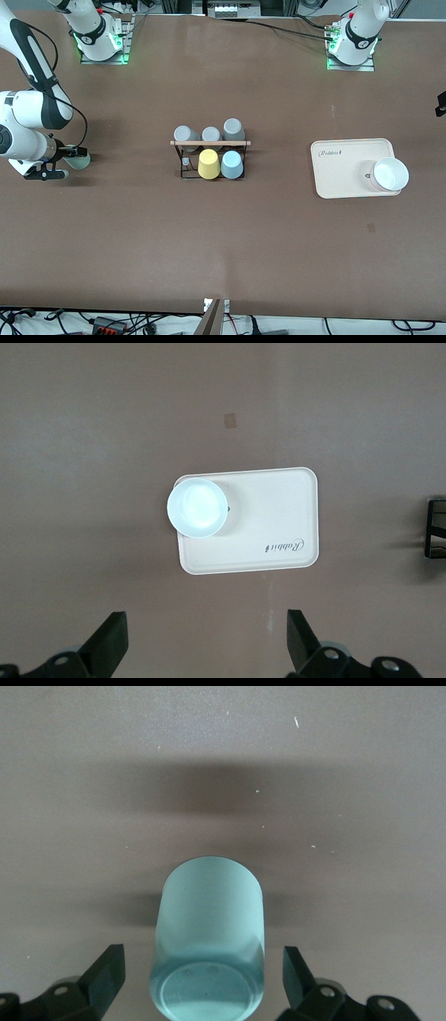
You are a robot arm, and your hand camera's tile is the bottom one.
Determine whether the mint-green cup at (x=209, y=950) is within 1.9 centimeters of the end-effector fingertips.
No
